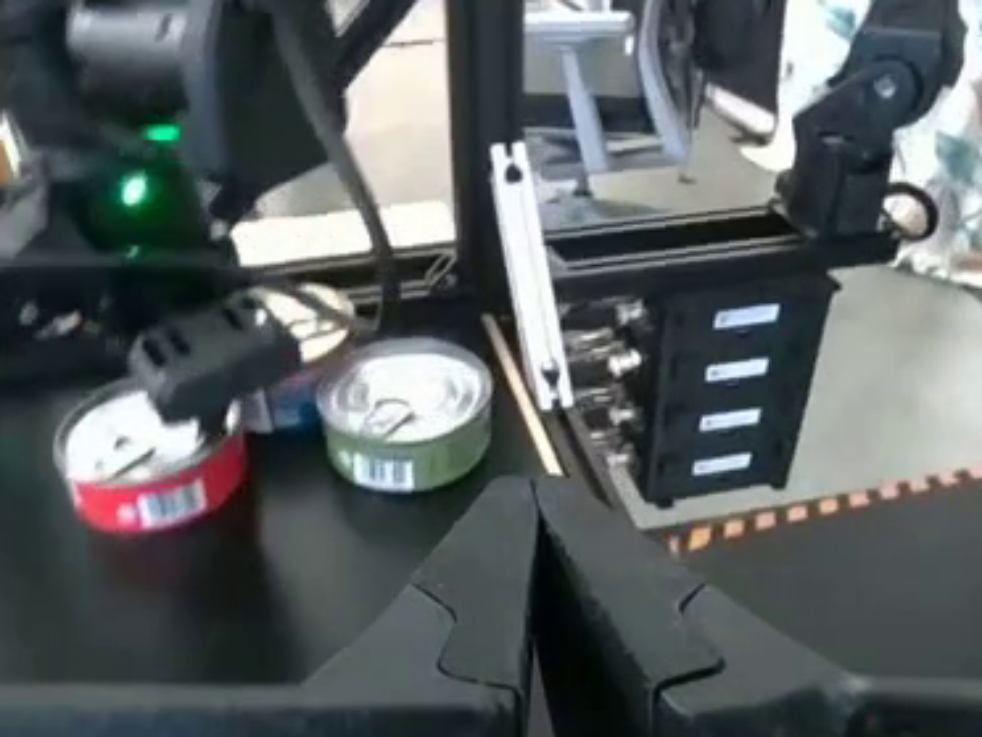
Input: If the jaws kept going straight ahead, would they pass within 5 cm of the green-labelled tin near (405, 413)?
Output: no
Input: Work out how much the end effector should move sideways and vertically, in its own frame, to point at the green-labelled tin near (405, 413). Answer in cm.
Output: Shift 3.8 cm to the left and 10.7 cm down.
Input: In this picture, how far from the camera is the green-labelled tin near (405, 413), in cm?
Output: Roughly 41.7 cm from the viewpoint.
